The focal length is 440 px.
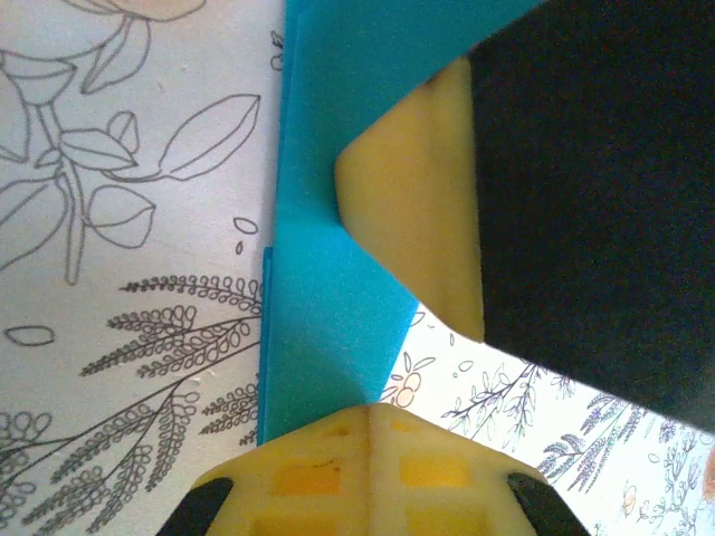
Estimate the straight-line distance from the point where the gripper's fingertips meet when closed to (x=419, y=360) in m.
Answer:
0.020

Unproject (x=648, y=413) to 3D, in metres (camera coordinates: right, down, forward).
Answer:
(0.121, 0.061, 0.181)

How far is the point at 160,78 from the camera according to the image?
0.214ft

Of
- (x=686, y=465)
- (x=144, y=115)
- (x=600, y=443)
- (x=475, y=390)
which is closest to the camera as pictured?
(x=144, y=115)

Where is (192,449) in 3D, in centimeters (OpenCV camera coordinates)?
(-3.0, 3.2, 7.6)

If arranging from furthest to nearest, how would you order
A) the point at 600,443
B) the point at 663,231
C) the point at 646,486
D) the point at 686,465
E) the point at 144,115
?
the point at 686,465, the point at 646,486, the point at 600,443, the point at 144,115, the point at 663,231

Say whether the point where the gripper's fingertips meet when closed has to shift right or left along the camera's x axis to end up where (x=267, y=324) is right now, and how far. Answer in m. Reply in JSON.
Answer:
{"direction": "left", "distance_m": 0.019}

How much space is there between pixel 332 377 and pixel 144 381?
0.114 ft

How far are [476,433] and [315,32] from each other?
105 mm

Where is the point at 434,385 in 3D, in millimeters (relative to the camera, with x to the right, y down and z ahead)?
(18, 29, 107)

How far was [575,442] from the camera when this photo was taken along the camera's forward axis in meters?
0.151

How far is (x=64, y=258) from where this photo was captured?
0.062m

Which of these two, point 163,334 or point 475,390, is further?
point 475,390

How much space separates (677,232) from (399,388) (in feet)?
0.230

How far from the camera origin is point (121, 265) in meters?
0.066

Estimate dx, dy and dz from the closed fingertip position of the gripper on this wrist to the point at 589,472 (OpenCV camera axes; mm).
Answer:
(82, 41, 65)

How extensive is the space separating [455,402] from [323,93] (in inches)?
3.18

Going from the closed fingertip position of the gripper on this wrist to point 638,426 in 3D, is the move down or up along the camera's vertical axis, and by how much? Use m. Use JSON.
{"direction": "down", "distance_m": 0.030}

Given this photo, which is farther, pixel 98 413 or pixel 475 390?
pixel 475 390

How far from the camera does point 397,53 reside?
0.086 m

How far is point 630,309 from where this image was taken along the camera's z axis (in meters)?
0.046

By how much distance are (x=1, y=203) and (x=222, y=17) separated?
42 mm

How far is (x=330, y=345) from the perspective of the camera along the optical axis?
8.7 cm

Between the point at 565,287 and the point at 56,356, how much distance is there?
7.0 centimetres

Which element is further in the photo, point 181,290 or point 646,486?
point 646,486

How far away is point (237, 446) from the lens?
8.0 cm

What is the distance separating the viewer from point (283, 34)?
2.94 inches
